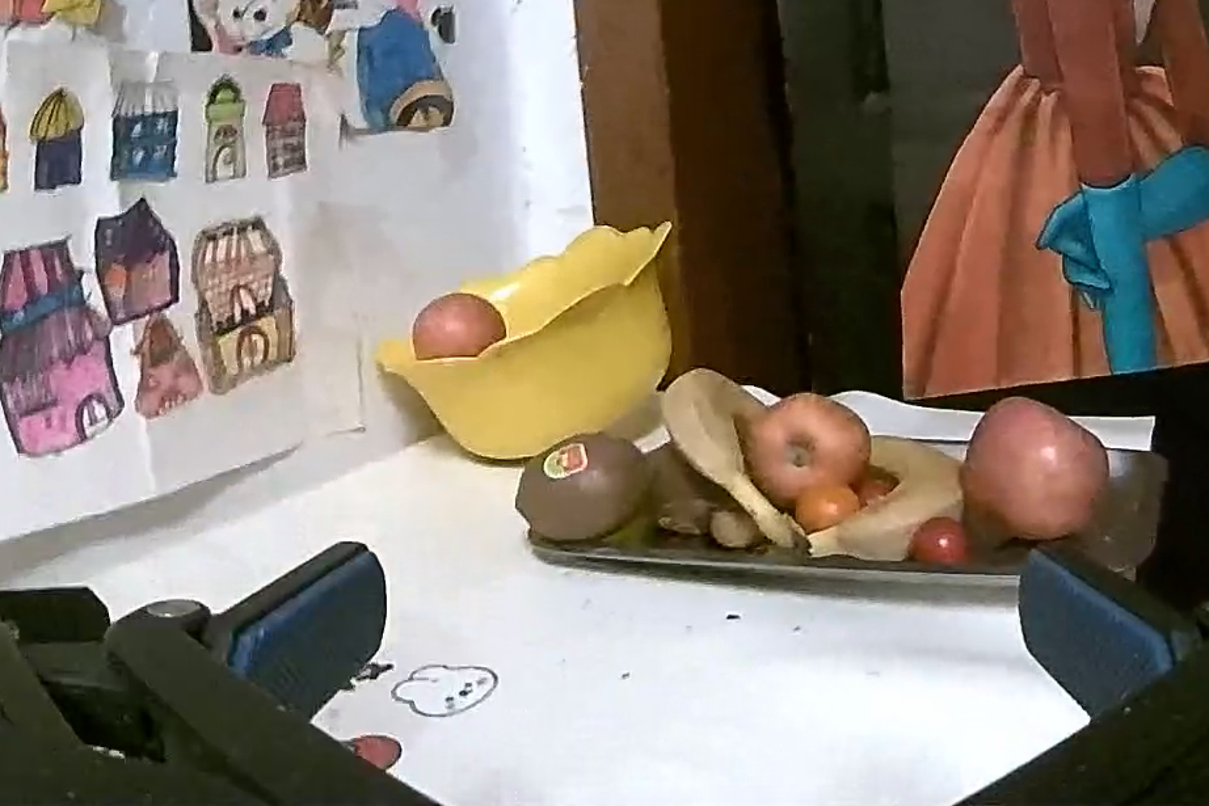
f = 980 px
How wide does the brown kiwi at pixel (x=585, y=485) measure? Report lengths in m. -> 0.064 m
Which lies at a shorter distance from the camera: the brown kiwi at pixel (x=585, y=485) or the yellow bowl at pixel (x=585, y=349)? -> the brown kiwi
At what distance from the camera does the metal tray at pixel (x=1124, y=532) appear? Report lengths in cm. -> 39.7 cm
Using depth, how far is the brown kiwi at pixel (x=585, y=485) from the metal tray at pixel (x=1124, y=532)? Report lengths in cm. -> 24.7 cm
